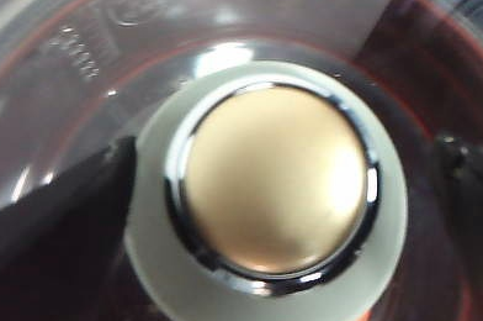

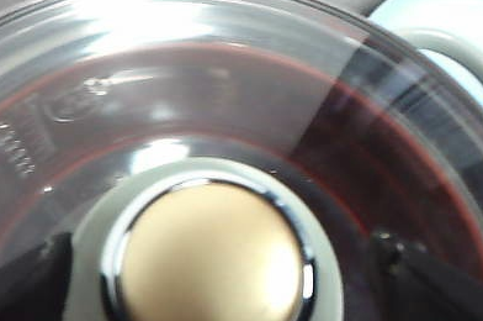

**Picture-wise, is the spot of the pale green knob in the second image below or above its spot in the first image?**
Below.

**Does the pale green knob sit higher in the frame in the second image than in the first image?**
No.

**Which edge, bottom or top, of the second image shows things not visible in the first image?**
Top.

